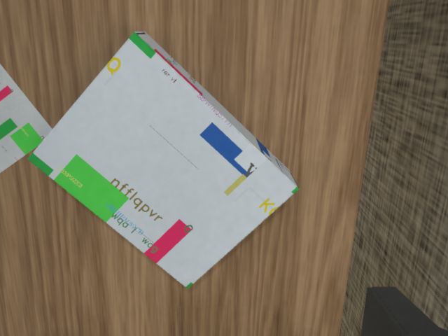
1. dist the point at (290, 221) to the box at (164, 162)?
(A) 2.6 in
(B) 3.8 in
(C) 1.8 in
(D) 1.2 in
B
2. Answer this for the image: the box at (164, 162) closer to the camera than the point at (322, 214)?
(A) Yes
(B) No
A
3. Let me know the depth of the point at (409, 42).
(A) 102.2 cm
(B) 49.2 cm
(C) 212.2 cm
B
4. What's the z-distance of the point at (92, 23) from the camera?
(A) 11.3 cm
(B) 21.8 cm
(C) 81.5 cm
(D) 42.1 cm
B
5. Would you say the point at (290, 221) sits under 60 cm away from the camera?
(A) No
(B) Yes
B
